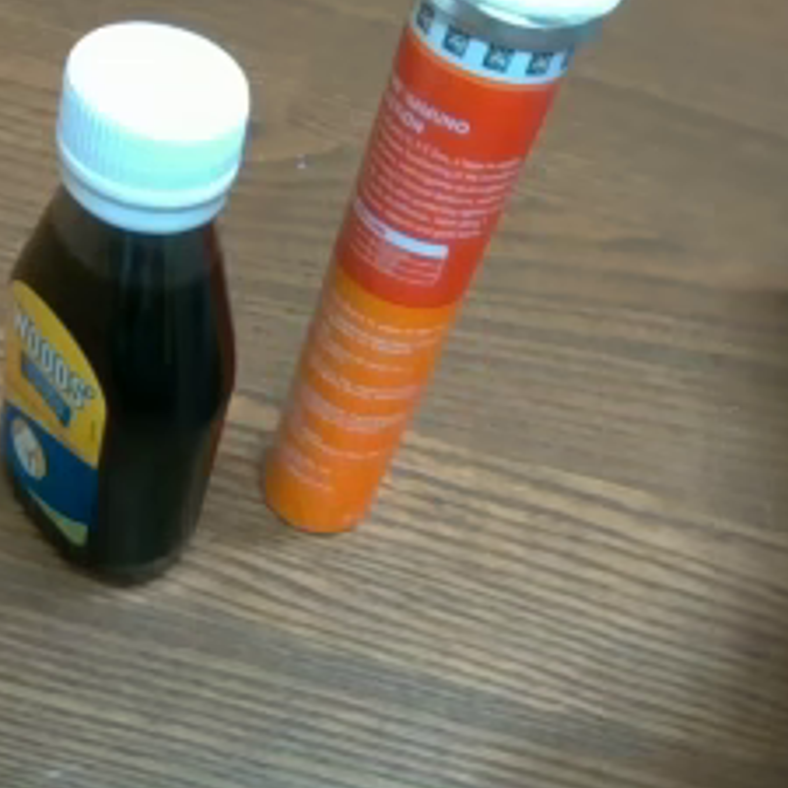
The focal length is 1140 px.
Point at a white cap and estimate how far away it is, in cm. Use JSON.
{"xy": [152, 117], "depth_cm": 17.2}
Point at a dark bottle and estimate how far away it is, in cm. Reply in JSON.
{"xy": [120, 330], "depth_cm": 19.9}
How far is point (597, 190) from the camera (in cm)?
38.9
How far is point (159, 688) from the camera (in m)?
0.238
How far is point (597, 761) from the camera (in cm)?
24.8
